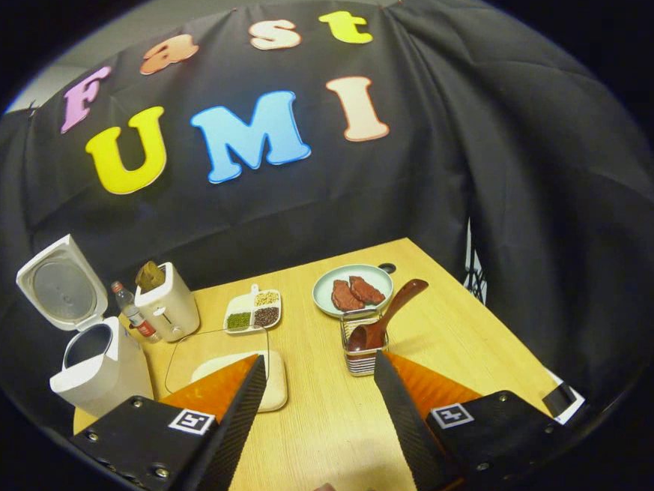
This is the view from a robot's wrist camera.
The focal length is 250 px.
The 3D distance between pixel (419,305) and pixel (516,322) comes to 54.3 cm.
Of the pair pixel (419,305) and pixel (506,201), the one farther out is pixel (506,201).
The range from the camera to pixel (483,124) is 58.8 cm.
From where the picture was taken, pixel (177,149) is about 60.3 cm away.
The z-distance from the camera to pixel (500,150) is 58.3 cm.
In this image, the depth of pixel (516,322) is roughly 63.9 cm.
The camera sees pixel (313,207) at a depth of 80.8 cm.
